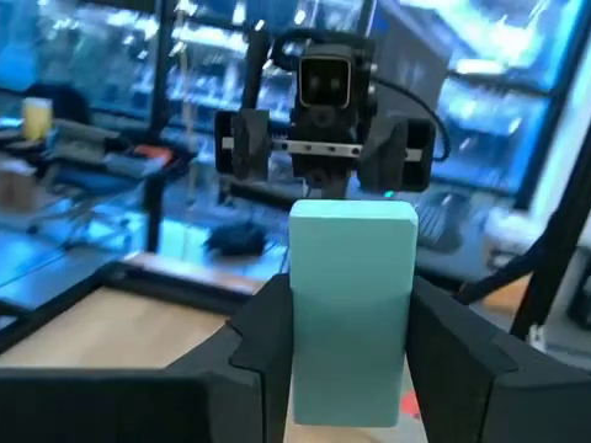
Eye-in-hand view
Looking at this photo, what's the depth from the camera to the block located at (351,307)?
0.1 metres

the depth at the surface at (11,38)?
3.5 metres

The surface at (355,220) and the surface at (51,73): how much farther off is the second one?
3.5 metres

